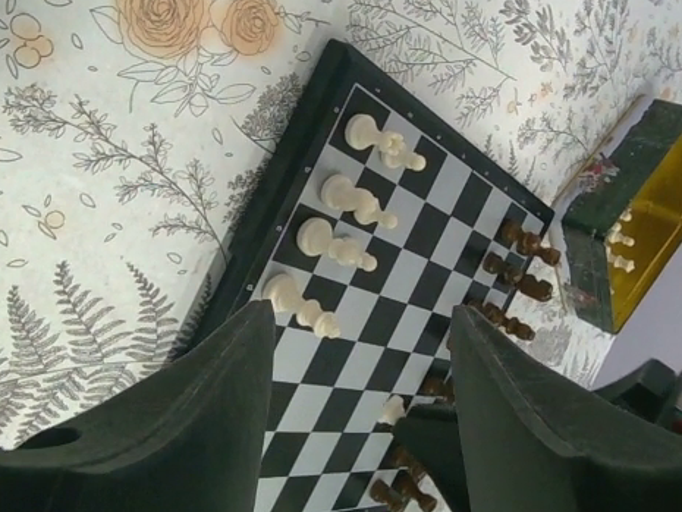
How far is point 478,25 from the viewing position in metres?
0.373

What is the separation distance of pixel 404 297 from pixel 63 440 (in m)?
0.338

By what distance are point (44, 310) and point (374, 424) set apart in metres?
0.249

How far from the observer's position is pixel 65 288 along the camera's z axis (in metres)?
0.264

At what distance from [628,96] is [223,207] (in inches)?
16.53

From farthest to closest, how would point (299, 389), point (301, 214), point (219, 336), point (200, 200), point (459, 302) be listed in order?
point (459, 302) > point (299, 389) > point (301, 214) > point (200, 200) > point (219, 336)

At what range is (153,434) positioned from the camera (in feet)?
0.247

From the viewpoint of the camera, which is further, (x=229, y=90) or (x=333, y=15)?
(x=333, y=15)

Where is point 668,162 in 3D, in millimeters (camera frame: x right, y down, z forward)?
(327, -94, 607)

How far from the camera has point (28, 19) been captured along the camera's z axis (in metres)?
0.215

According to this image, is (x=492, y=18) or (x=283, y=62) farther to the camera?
(x=492, y=18)

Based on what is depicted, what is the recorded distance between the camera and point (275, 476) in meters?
0.384

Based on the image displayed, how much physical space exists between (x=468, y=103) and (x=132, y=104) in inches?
8.73

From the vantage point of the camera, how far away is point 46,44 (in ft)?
0.728

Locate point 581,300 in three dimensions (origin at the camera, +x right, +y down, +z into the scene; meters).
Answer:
(0.231, 0.042, 0.594)

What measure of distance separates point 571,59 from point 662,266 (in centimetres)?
28.6

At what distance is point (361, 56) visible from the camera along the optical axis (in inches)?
11.87

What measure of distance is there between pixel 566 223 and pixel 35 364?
0.411m

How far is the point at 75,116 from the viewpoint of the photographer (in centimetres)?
23.9

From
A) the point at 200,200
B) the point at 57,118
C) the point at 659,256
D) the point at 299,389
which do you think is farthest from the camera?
the point at 659,256

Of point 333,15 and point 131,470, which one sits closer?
point 131,470

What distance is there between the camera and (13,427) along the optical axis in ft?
0.899

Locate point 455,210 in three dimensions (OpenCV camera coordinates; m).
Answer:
(0.074, -0.030, 0.404)
